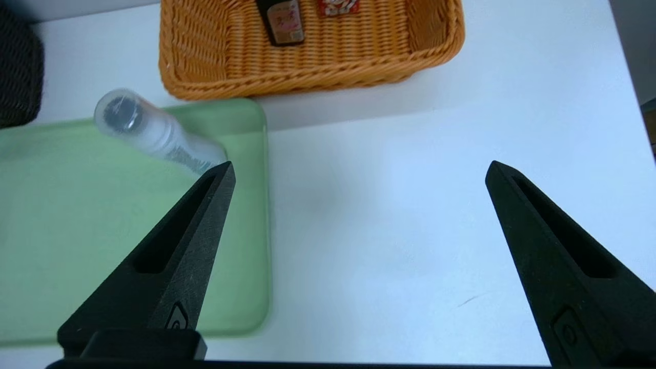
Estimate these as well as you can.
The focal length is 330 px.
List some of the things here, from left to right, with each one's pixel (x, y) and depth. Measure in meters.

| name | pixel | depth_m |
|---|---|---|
| black wicker basket | [21, 52] | 0.425 |
| green tray | [75, 199] | 0.408 |
| white bottle | [122, 114] | 0.248 |
| brown wicker basket | [209, 49] | 0.391 |
| black bottle | [282, 19] | 0.360 |

